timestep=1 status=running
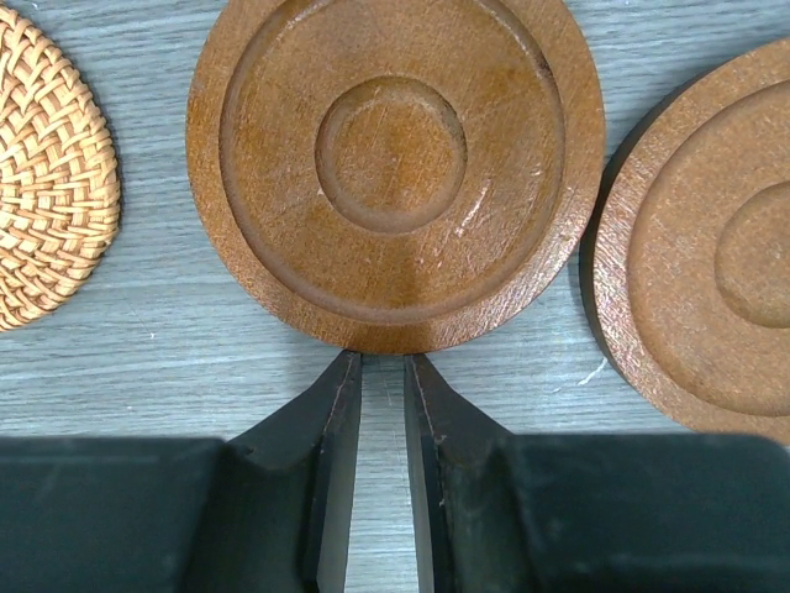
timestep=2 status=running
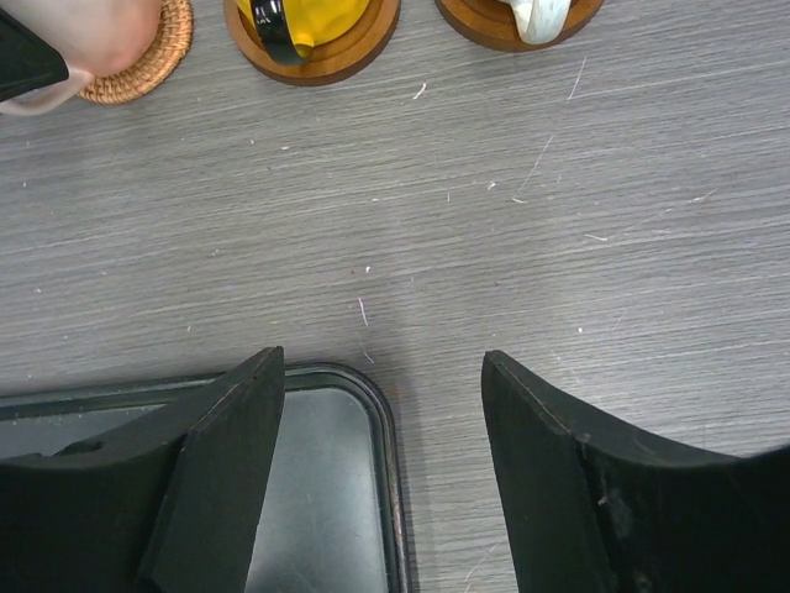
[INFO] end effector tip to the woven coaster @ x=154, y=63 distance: 0.27 m
